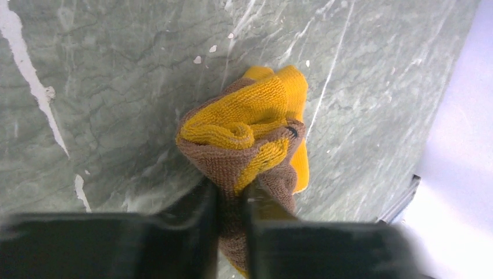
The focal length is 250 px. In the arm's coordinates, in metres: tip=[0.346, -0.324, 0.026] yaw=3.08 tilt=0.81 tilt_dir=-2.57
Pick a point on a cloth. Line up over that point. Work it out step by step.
Cloth: pixel (240, 135)
Spot straight below the gripper: (214, 156)
Error right in the image ≈ -0.012 m, after correcting for the viewing angle (in raw pixels, the point is right of the landing spot)
Error up in the image ≈ 0.033 m
Image right, in the arm's axes = (cos(yaw), sin(yaw)) = (cos(3.08), sin(3.08)) = (-0.998, 0.062)
Image up, in the arm's axes = (-sin(yaw), cos(yaw)) = (-0.062, -0.998)
Move = error right · image right + error up · image up = -0.012 · (-0.998, 0.062) + 0.033 · (-0.062, -0.998) = (0.010, -0.034) m
New position = tip + move = (0.346, -0.324) + (0.010, -0.034) = (0.356, -0.358) m
Length of the move = √(0.010² + (-0.034)²) = 0.035 m
Already lined up (within 0.02 m)? 0.035 ≥ 0.02, so no
